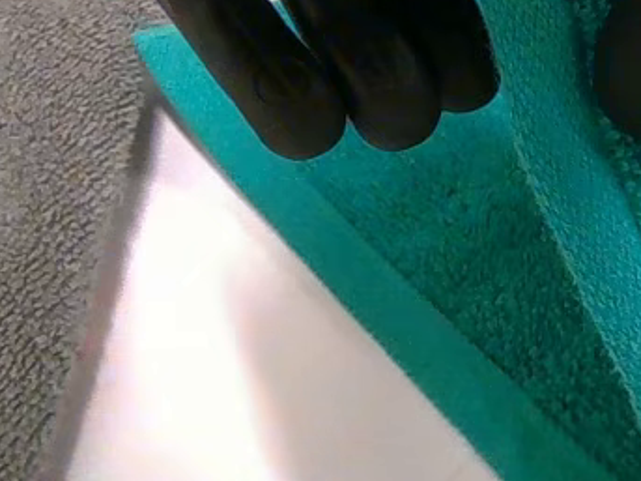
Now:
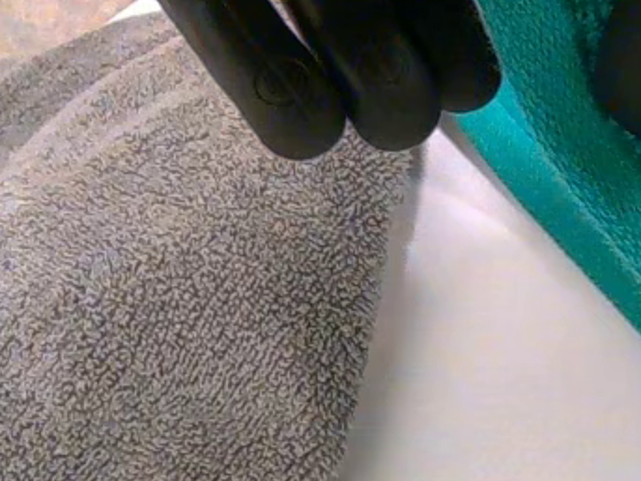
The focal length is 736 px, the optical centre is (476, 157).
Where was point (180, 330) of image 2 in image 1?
out of view
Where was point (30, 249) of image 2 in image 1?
out of view
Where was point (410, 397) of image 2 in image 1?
[112, 402]
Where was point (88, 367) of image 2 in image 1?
out of view
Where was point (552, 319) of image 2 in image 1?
[259, 307]
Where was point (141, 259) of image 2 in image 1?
out of view
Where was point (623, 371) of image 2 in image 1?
[323, 351]
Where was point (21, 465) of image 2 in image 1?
out of view
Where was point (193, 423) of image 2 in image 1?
out of view
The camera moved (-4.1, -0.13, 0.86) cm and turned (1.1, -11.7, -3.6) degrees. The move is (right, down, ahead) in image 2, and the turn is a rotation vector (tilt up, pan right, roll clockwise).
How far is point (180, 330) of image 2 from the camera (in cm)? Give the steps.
In image 1: out of view, so can't triangulate
Depth ≈ 20.3 cm
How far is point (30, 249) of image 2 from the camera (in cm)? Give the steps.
In image 1: out of view, so can't triangulate
Depth ≈ 22.8 cm
